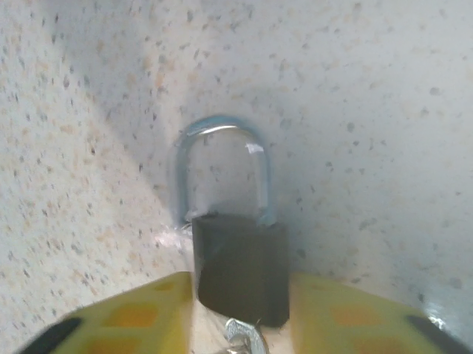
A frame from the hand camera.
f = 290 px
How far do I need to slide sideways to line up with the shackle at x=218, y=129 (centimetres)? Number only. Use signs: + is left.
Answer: +0.8
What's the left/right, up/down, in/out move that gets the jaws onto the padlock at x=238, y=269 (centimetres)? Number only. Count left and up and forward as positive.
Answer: (+0.1, +0.9, -0.2)
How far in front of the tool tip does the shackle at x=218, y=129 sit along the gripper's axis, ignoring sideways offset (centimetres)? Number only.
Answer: 2.1
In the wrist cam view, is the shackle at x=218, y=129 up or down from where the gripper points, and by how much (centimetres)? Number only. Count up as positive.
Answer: +4.6
